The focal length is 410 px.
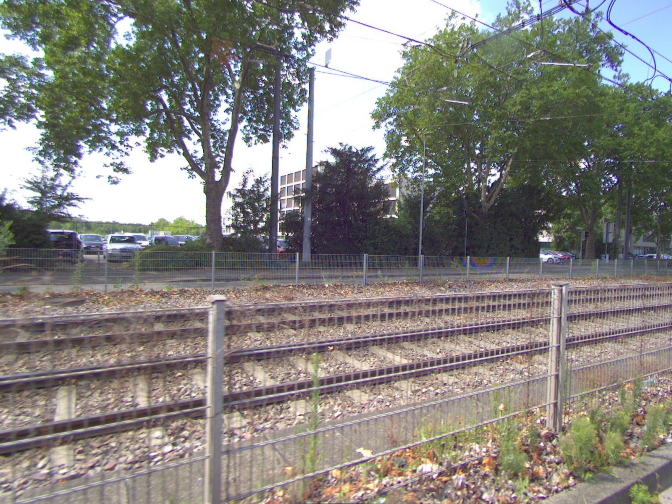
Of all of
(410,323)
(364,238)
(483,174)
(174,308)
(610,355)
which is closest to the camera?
(610,355)

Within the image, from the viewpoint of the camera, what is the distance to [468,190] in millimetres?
30488

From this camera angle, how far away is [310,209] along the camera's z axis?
82.7ft

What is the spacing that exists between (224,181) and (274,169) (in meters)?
2.96

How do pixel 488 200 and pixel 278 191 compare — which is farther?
pixel 488 200

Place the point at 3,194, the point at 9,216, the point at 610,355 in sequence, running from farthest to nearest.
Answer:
the point at 3,194 → the point at 9,216 → the point at 610,355

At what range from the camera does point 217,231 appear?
2132 centimetres

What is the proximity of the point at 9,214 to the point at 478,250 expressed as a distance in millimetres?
28315

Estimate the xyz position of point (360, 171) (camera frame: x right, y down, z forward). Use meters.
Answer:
(1.50, -4.59, 24.57)

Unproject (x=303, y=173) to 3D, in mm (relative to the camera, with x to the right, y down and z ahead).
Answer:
(-1884, -4408, 24176)

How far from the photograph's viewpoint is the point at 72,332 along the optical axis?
7131 mm

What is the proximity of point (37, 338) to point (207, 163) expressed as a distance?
15166mm

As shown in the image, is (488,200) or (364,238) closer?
(364,238)

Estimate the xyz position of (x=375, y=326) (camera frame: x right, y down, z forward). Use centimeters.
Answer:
(76, 137, 783)

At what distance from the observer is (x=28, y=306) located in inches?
343

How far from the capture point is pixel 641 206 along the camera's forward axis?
48249 mm

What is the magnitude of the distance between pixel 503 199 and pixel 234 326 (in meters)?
28.6

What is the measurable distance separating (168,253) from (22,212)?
19.2ft

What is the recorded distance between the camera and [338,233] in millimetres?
24635

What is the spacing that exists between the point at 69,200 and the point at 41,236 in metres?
1.85

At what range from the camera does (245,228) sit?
22198mm

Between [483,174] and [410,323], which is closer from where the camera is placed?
[410,323]

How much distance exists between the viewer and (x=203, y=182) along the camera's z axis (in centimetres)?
2095
